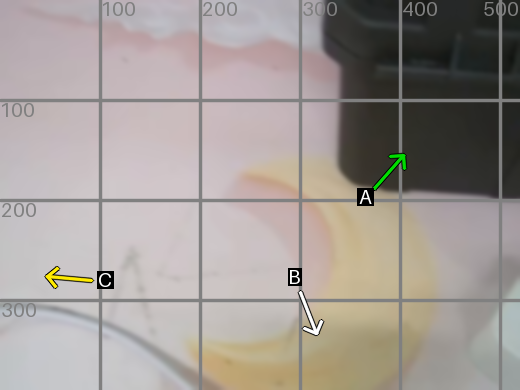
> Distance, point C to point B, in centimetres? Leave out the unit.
15.2
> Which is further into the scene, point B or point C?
point C
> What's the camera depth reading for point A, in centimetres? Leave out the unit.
23.1
